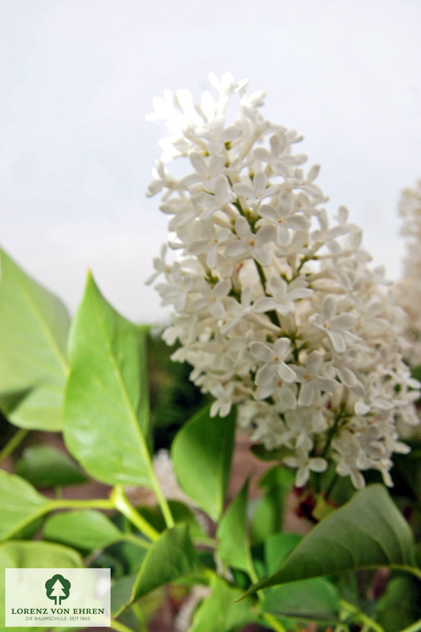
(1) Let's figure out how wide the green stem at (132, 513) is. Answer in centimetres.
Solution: 0.4 centimetres
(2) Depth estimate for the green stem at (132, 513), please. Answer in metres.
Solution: 0.271 metres
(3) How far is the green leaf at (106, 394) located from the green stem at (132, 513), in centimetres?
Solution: 4.9 centimetres
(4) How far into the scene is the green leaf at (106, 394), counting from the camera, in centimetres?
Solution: 25.5 centimetres
